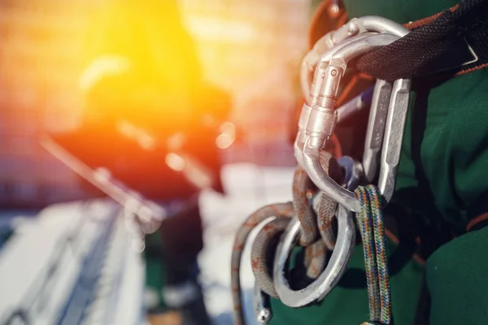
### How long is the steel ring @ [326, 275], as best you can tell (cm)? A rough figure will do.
7 cm

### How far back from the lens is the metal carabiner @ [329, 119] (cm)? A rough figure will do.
33 cm

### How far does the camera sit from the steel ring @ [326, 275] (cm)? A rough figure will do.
33 cm

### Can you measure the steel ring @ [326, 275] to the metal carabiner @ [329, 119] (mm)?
95 mm

